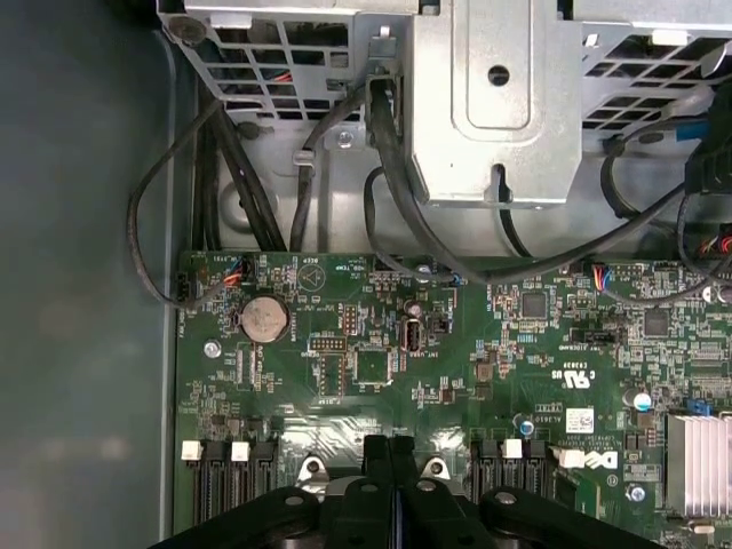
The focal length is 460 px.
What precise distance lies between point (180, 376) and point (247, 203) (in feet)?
0.280

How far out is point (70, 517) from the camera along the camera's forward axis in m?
0.133

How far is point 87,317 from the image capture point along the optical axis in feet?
0.459

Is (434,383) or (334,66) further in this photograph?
(434,383)

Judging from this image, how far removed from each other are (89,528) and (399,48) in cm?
18.1

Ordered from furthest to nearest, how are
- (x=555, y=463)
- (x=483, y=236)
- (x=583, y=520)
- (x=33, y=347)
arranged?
(x=483, y=236)
(x=555, y=463)
(x=33, y=347)
(x=583, y=520)

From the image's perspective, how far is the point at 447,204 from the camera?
13.1 centimetres

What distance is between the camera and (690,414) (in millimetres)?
209

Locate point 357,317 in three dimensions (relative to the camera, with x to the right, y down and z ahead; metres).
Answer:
(-0.003, 0.017, 0.206)

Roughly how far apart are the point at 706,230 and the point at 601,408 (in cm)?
10.6

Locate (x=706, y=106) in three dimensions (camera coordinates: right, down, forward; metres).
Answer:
(0.140, -0.070, 0.183)

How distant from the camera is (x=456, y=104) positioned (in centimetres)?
12.6

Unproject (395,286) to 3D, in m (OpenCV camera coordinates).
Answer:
(0.015, 0.003, 0.207)

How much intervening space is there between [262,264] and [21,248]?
0.102m

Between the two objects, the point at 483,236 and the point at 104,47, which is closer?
the point at 104,47

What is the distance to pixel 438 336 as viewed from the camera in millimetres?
207

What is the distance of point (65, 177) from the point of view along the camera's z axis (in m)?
0.128

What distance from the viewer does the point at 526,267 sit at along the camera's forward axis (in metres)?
0.200

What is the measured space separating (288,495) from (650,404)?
172 millimetres

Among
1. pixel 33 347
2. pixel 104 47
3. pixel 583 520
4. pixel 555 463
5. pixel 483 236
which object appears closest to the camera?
pixel 583 520

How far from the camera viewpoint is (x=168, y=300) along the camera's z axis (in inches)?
7.03

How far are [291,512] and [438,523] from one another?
33 mm

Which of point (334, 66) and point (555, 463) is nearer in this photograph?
point (334, 66)
